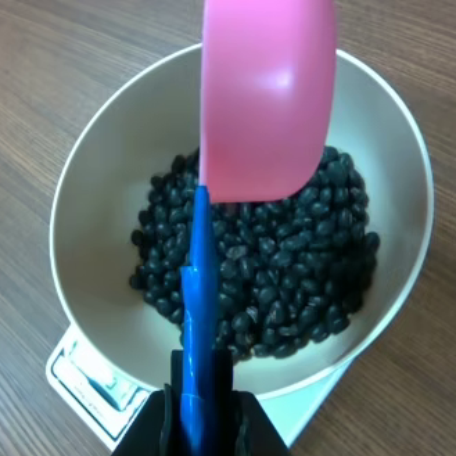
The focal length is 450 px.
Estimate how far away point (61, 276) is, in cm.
20.9
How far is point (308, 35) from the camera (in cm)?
10.5
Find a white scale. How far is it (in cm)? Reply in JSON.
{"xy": [103, 397], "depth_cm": 27.6}
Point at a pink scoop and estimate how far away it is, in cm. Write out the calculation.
Pixel: (269, 36)
Opposite edges: (201, 100), (331, 102)
Size in pixels = sqrt((331 - 201)^2 + (102 - 100)^2) = 130 px
Actual size ≈ 3.3 cm
Distance = focal length * actual size / size in pixels = 450 * 3.3 / 130 = 11.4 cm
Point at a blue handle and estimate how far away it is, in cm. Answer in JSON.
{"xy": [198, 275], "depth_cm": 9.5}
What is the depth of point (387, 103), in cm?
18.1
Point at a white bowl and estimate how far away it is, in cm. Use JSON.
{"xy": [143, 129], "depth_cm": 24.5}
